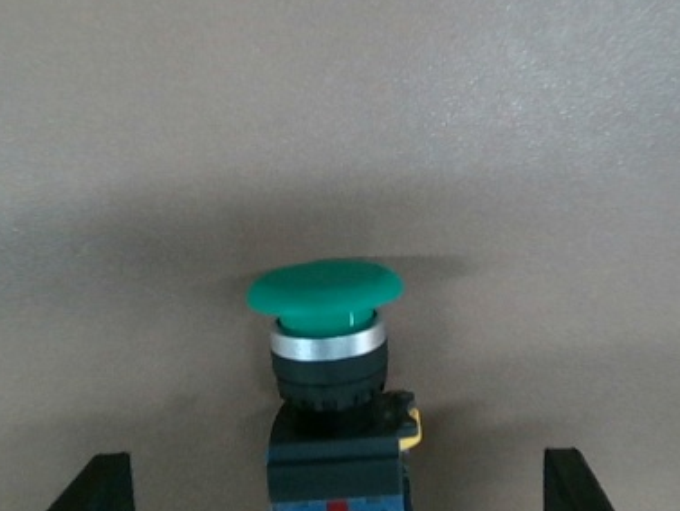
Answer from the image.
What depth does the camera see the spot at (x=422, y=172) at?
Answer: 18.7 cm
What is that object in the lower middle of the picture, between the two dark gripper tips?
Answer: It's a green mushroom-head push button, the kind used on control panels.
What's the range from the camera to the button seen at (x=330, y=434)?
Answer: 17.2 cm
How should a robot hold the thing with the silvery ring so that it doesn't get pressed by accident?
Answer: Grip it by the sides of its dark body and avoid pushing down on the top.
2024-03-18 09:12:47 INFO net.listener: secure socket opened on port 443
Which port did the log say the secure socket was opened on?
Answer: Port 443
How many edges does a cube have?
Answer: 12 edges
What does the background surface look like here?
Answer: A plain greyish-brown surface
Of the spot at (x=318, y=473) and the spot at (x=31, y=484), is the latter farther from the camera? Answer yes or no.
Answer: yes
